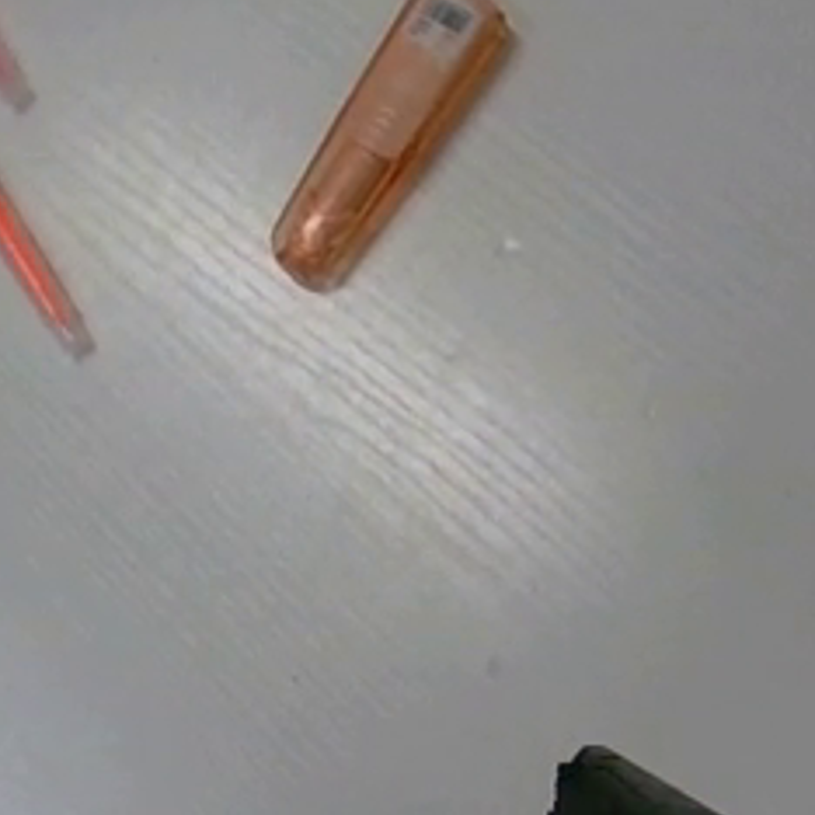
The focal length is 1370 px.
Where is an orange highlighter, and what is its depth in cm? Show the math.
Location: (447, 40)
Edge pixels: (345, 108), (431, 161)
Span in the image = √((431 − 345)² + (161 − 108)²) = 101 px
Real span ≈ 2.7 cm
Depth = focal length × real span ÷ span in the image = 1370 × 2.7 ÷ 101 = 36.6 cm
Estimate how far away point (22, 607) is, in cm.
39.2
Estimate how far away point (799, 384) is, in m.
0.329
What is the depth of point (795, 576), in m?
0.327
